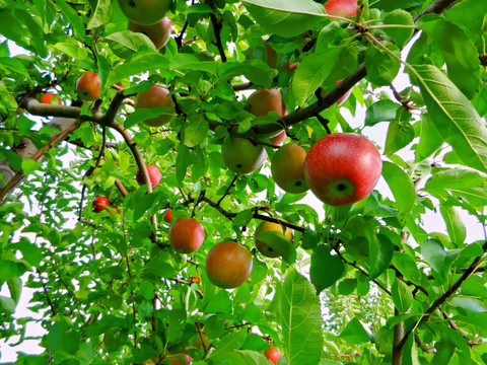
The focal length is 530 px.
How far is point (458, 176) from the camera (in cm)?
58.7
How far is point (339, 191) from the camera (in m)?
0.538
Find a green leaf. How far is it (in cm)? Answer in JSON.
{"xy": [456, 54], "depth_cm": 42.2}
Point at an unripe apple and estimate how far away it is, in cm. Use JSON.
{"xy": [342, 168], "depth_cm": 52.5}
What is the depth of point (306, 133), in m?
0.651
